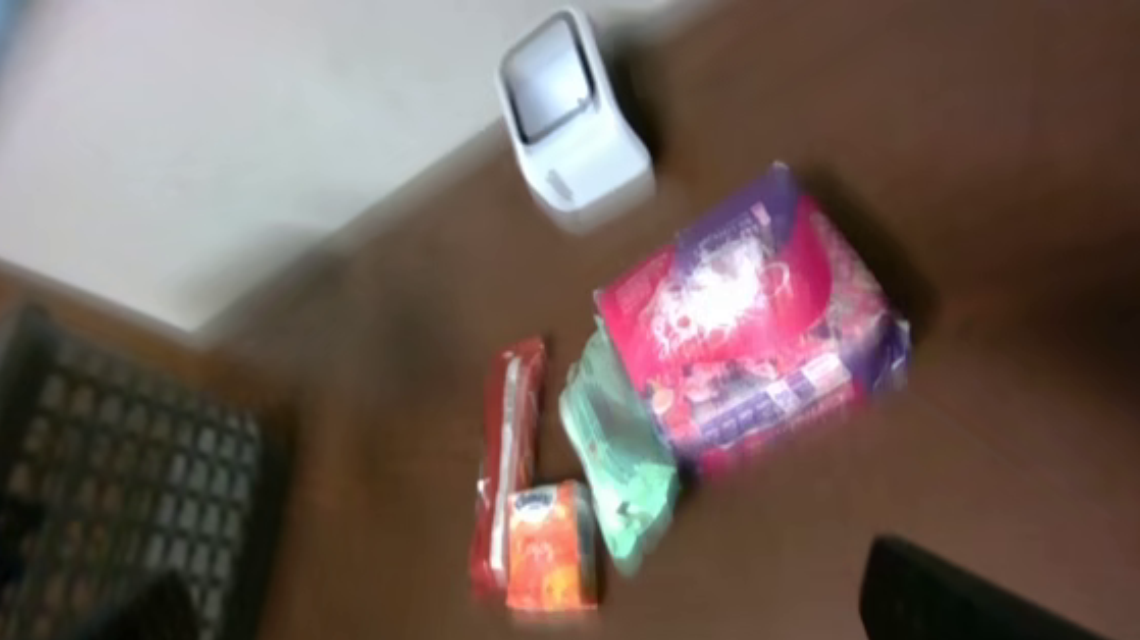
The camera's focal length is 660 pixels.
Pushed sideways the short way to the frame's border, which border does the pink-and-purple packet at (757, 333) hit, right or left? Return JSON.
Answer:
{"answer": "right"}
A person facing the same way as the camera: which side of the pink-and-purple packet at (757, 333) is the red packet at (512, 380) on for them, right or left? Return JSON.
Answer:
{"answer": "left"}
